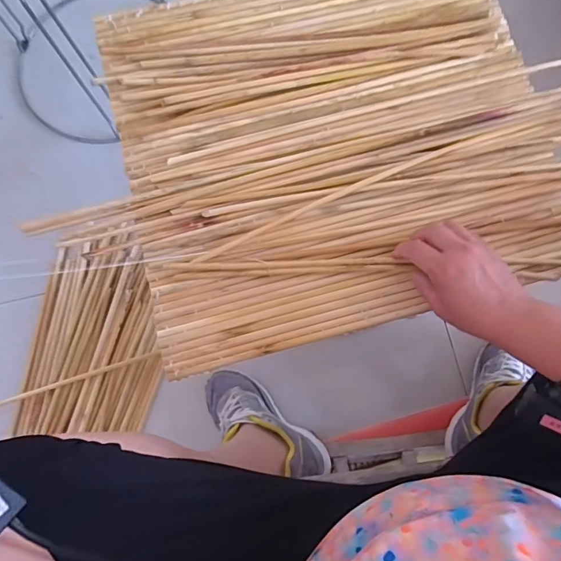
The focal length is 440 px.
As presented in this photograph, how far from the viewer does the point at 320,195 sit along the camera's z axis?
484 mm

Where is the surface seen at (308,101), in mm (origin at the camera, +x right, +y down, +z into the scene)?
(34, -204, 522)

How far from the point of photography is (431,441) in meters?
0.666

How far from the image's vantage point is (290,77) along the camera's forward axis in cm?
52.2

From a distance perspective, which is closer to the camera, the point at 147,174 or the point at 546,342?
the point at 546,342

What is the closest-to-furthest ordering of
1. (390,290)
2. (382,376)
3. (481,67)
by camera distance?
(390,290)
(481,67)
(382,376)

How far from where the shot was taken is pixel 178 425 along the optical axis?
852 millimetres

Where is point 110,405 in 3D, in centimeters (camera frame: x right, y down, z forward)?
(-28.8, 21.6, 77.5)

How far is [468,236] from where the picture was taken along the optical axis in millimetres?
407

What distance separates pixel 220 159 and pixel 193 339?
202 mm

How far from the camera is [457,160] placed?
48.1cm

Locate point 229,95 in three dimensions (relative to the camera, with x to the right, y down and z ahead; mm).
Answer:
(-55, -207, 525)

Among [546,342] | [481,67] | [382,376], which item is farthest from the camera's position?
[382,376]

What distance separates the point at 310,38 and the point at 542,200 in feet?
1.065

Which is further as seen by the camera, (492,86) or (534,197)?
(492,86)

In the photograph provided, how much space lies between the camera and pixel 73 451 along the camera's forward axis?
1.300 feet

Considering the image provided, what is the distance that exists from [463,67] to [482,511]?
47.5cm

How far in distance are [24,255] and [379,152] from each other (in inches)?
30.28

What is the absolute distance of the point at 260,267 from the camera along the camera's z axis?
1.578ft

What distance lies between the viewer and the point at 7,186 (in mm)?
950

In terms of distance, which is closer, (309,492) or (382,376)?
(309,492)

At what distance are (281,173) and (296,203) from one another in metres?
0.038

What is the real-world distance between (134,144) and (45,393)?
1.621ft
